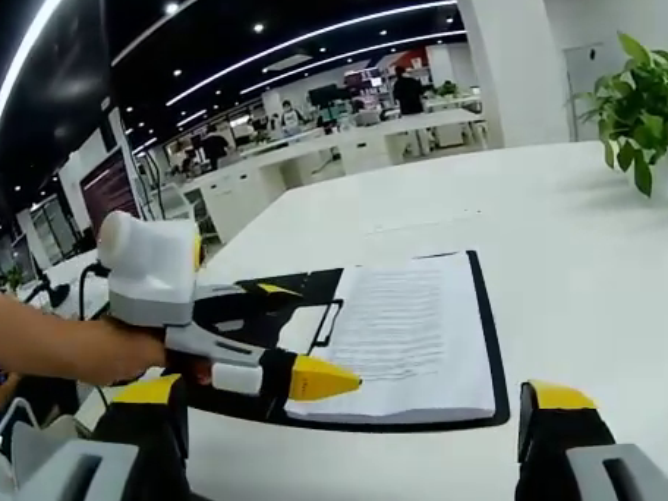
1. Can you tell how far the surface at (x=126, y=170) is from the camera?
~51.4 centimetres.
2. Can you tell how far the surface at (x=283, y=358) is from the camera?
~19.0 centimetres.
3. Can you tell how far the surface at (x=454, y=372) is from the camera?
~27.7 centimetres.
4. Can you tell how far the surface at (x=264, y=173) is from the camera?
~279.1 centimetres.
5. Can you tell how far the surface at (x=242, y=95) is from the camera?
~582.5 centimetres.
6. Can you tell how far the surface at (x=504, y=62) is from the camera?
~203.7 centimetres.
